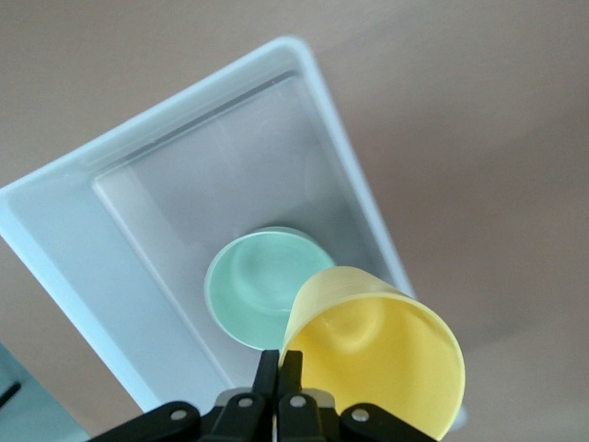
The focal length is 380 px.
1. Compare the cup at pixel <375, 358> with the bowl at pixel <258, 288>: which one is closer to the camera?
the cup
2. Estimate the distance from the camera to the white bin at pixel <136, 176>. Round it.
36 cm
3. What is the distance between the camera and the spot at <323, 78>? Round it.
32 cm
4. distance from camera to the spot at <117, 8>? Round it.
31 cm
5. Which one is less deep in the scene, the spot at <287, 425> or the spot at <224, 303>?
the spot at <287, 425>
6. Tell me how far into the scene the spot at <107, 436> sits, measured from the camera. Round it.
10 cm
